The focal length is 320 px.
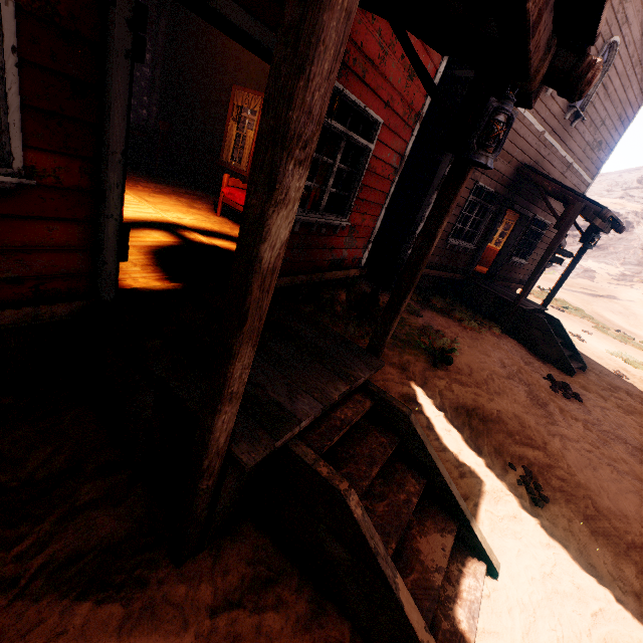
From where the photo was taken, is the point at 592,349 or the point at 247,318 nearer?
the point at 247,318

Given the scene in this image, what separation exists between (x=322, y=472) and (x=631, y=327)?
29535 mm

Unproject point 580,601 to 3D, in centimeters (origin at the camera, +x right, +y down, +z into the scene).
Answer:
(222, 241, 276)

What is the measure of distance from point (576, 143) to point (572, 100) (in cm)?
983

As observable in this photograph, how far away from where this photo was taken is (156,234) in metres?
4.30

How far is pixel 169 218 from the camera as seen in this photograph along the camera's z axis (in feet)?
16.9

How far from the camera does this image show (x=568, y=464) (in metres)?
4.53

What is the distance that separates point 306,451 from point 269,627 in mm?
1028

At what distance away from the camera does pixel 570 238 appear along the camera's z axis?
42.7 meters

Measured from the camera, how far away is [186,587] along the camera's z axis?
196 cm

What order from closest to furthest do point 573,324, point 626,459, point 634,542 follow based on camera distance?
1. point 634,542
2. point 626,459
3. point 573,324

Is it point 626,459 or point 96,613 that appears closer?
point 96,613

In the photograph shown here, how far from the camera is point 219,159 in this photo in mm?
7961

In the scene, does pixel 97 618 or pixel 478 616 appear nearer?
pixel 97 618

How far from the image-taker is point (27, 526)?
76.9 inches

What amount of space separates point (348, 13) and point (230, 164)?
25.8 ft

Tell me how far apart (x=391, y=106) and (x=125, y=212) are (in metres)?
4.12

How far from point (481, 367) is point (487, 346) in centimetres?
136

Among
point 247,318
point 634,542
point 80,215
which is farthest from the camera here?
point 634,542

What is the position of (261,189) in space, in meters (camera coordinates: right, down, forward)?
(-0.20, -0.45, 1.09)

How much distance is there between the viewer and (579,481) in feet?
14.0

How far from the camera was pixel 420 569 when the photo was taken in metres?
2.29

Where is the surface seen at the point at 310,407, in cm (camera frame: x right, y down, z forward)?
(-8, 63, 235)
